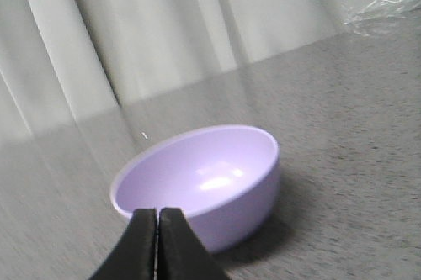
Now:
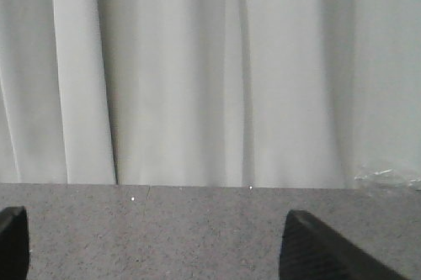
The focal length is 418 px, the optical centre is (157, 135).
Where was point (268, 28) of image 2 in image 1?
out of view
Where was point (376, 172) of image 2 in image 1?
[363, 9]
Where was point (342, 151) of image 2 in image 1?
[323, 0]
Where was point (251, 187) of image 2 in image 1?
[247, 65]
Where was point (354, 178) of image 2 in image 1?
[345, 24]
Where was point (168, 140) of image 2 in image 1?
[155, 47]
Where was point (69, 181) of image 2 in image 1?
[76, 119]
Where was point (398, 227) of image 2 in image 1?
[395, 36]
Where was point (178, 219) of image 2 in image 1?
[182, 105]
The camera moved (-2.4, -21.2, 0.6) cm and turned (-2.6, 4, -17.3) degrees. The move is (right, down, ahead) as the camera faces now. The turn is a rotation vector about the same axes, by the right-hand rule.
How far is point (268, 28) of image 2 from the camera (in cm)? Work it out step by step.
Match in image 1: out of view, so can't triangulate
Estimated depth ≈ 68.1 cm
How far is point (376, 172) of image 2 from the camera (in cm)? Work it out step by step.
Match in image 1: (363, 9)
Lens distortion: small
With the camera's turn undone = (363, 9) rotated by (2.6, -4, 17.3) degrees = (360, 55)
Parallax in y = 55 − 172 = -117 px
Pixels from centre = 55 − 135 = -80 px
Depth = (focal length × move down − pixels from centre × move ahead) ÷ parallax = (418 × (-21.2) − (-80) × 0.6) ÷ (-117) = (-8861.6 − (-48)) ÷ (-117) = -8813.6 ÷ (-117) = 75.3 cm
